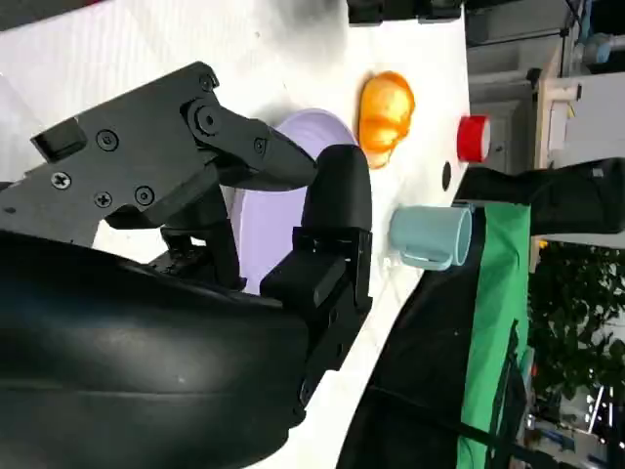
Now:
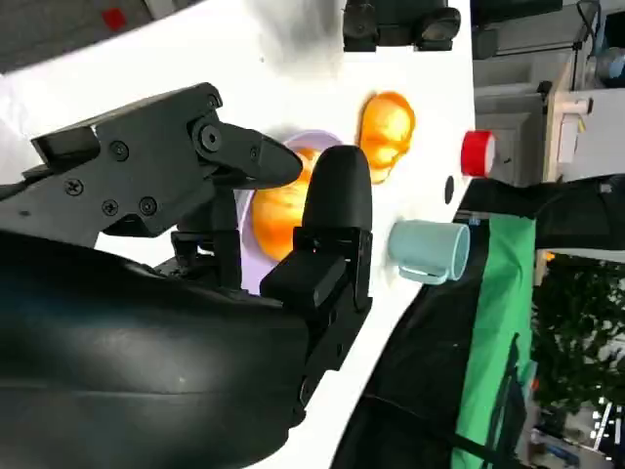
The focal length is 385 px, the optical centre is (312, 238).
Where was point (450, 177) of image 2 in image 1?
[447, 163]
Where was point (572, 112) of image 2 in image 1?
[561, 99]
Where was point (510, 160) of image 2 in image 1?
[501, 149]
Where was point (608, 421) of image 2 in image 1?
[601, 404]
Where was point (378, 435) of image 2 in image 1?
[382, 427]
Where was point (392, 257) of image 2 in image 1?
[393, 244]
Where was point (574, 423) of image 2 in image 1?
[569, 407]
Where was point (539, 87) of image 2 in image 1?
[528, 74]
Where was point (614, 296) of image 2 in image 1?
[605, 281]
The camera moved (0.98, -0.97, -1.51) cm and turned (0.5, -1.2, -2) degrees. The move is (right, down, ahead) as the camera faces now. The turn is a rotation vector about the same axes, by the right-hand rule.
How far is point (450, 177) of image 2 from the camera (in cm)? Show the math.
Match in image 1: (447, 163)
Lens distortion: small
Corrected for the turn = (447, 163) rotated by (-0.5, 1.2, 2) degrees = (458, 171)
Parallax in x = 458 − 450 = 8 px, too small to triangulate
Estimated depth ≈ 75.4 cm
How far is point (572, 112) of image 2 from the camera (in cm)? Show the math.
Match in image 1: (561, 99)
Lens distortion: small
Corrected for the turn = (561, 99) rotated by (-0.5, 1.2, 2) degrees = (577, 110)
Parallax in x = 577 − 572 = 5 px, too small to triangulate
Estimated depth ≈ 190.3 cm
